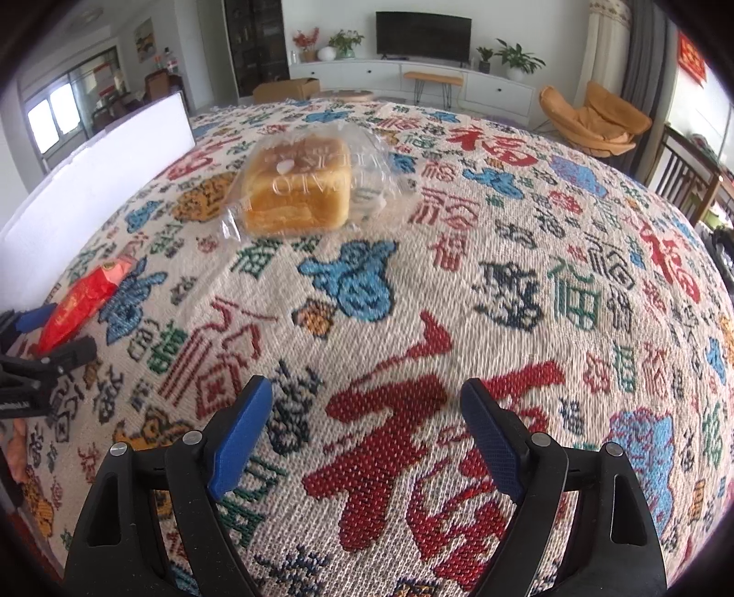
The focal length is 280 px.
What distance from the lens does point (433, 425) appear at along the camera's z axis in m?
0.113

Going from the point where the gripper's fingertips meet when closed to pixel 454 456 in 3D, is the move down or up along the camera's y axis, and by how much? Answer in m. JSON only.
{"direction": "down", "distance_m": 0.028}

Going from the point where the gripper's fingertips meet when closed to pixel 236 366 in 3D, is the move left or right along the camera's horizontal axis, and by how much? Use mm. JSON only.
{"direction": "left", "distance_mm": 65}

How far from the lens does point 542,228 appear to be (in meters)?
0.190

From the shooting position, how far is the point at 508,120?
72.41 inches

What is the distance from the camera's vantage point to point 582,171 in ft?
0.897

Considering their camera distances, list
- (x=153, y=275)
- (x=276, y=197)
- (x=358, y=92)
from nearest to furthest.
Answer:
(x=276, y=197) → (x=153, y=275) → (x=358, y=92)

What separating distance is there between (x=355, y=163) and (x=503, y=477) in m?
0.169

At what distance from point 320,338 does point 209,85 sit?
4.547m

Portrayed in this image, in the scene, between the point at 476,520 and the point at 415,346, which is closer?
the point at 476,520

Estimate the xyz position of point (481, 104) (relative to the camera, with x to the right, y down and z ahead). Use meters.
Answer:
(1.035, -1.745, 1.862)

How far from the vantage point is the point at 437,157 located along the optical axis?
0.255 metres

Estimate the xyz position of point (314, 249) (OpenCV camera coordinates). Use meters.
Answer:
(-0.032, -0.036, 0.179)

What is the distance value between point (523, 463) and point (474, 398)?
38mm

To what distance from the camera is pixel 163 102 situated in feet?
0.791

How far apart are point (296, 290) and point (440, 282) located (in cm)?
8.2

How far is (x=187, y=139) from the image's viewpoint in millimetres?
318

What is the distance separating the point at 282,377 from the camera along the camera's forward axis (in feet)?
0.420

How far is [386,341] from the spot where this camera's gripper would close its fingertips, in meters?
0.023

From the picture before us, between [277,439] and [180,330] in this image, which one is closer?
[277,439]

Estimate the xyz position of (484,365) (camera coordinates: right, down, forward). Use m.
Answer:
(0.059, 0.030, 0.128)

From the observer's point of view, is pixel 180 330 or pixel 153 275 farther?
pixel 153 275

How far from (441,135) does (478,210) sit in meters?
0.171

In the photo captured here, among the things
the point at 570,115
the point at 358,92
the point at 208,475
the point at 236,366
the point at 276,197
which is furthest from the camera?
the point at 358,92

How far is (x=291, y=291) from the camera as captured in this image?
158 millimetres

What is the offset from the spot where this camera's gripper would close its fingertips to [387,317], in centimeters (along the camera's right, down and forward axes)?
(1.2, -3.0, 1.8)

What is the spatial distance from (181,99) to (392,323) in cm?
43.7
